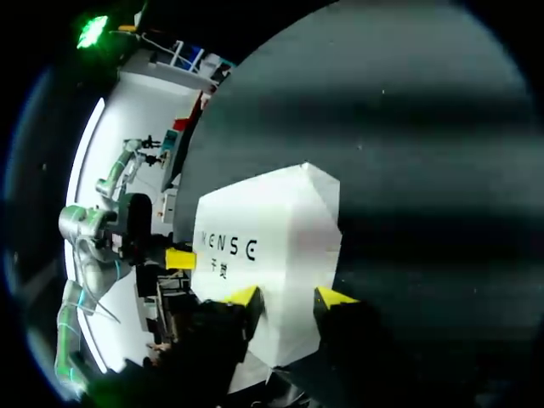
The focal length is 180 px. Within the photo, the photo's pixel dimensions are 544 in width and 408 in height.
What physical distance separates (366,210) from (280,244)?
0.205 ft

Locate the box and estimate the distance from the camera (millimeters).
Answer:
(272, 246), 110 millimeters

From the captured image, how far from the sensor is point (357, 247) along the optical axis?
11.4 cm

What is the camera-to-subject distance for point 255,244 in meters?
0.12

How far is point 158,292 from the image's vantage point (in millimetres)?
1272

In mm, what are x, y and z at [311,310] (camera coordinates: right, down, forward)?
(19, 63, 108)

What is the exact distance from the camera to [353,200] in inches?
4.78

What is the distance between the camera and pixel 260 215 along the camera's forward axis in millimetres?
124

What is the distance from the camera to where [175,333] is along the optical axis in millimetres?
1708

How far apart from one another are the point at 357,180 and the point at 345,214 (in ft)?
0.09

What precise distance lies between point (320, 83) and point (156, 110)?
3.53 meters

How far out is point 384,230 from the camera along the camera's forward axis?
0.333 ft

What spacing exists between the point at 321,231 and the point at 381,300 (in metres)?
0.06

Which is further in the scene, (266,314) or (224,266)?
(224,266)

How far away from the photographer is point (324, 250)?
115 mm

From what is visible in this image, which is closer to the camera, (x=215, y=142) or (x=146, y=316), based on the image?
(x=215, y=142)

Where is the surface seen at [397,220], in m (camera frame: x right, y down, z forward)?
(0.072, 0.002, 0.096)
